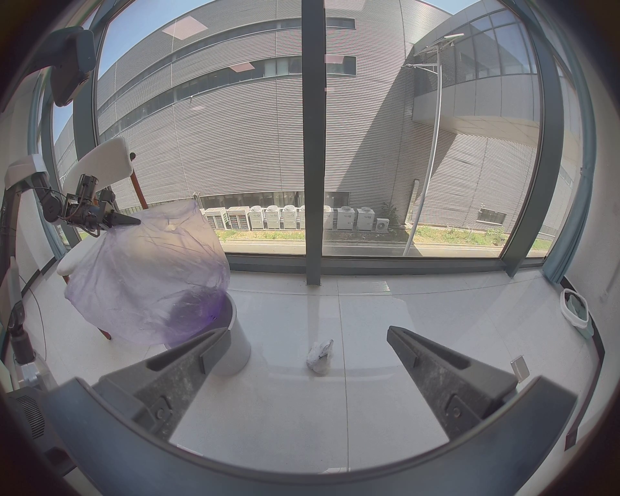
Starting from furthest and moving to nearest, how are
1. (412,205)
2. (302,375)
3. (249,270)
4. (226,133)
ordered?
(249,270) → (412,205) → (226,133) → (302,375)

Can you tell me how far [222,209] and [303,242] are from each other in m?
0.448

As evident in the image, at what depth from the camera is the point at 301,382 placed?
1.489ft

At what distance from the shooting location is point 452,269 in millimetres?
813

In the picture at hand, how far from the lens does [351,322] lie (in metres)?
0.634

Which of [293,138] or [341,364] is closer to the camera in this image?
[341,364]

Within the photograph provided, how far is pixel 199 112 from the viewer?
520 mm

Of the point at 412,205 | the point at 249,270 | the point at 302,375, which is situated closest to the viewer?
the point at 302,375

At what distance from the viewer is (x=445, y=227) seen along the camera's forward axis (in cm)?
77.0

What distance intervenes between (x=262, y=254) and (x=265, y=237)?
0.115 meters

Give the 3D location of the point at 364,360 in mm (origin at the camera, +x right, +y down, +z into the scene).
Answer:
(192, 387, 504)

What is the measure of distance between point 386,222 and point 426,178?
29.0 centimetres

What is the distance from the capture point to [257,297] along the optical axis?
2.445ft

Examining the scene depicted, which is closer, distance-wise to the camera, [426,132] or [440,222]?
[426,132]

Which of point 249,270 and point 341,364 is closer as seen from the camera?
point 341,364

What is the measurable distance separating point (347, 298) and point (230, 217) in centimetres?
69.9

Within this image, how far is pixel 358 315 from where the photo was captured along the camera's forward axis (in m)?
0.660

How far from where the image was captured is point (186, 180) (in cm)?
70.0

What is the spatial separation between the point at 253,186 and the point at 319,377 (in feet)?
2.620

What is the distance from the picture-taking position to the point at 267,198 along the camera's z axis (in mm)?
751

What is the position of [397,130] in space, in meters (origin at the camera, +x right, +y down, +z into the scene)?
(0.368, -0.489, 0.561)

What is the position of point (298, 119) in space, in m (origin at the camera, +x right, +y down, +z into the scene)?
(-0.039, -0.500, 0.556)

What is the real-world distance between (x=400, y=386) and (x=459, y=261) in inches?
33.87
